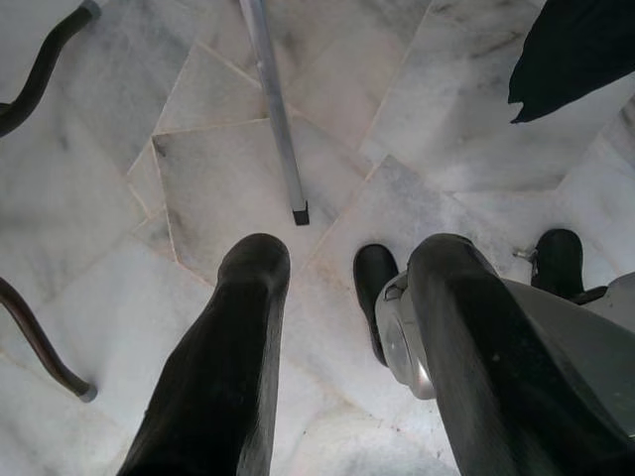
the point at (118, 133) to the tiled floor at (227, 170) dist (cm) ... 18
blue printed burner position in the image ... no blue printed burner in view
